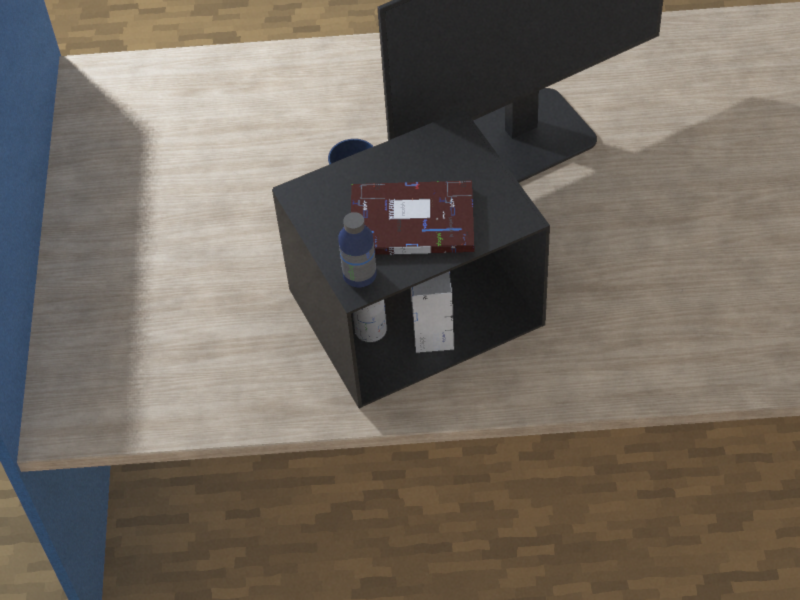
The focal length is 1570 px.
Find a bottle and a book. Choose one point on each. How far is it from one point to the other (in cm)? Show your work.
Bottle: at (357, 251), depth ≈ 229.9 cm
Book: at (417, 216), depth ≈ 242.5 cm
Gap across the image ≈ 10.6 cm
Depth gap = 242.5 - 229.9 = 12.6 cm
Total distance = √(gap across the image² + depth gap²) = √(10.6² + 12.6²) = 16.5 cm
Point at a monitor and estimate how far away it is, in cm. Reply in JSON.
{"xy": [504, 67], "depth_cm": 269.8}
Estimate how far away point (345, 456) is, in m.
3.269
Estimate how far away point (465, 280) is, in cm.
269.1
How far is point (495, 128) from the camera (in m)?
2.892
